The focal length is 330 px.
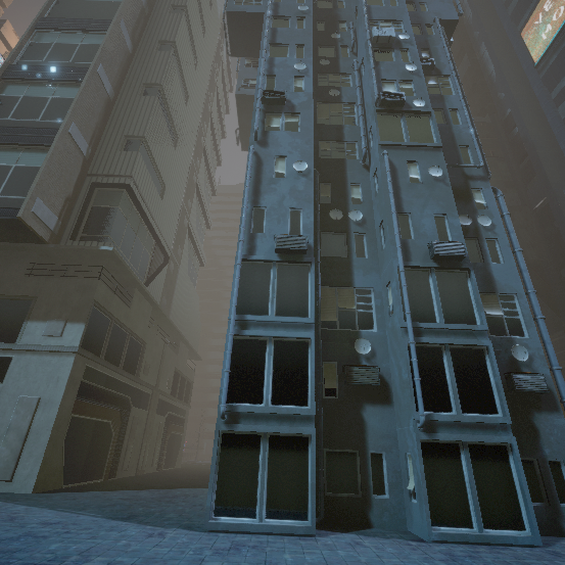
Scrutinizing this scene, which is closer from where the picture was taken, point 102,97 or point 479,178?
point 479,178

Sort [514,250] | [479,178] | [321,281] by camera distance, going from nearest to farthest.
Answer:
1. [321,281]
2. [514,250]
3. [479,178]

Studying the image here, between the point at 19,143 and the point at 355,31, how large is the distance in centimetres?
2221

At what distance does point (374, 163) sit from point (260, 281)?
855cm

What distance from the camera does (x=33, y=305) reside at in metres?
17.2

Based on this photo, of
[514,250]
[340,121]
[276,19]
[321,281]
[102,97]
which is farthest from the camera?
[102,97]

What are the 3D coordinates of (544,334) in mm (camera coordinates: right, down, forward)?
(10592, 2135, 13279)

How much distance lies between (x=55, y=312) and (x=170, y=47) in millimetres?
25219

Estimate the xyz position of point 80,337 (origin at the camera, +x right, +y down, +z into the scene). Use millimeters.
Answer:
(-10316, 2837, 16489)

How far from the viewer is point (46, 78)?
2175 cm

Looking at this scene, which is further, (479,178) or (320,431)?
(479,178)

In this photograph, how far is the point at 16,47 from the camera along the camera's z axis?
23.0 metres

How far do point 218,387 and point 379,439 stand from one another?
2544 inches

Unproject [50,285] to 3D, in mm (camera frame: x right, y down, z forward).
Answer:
(-12724, 198, 17818)

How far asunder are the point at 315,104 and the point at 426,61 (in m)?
8.22

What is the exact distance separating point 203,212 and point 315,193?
2917 cm

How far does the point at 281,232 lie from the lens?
13.2 m

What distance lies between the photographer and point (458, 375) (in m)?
10.8

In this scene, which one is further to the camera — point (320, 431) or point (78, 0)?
point (78, 0)

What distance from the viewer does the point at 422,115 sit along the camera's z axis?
16.8m

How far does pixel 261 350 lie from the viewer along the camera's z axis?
434 inches

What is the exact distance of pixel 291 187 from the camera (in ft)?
46.8

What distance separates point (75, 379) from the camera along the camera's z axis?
16.1 metres
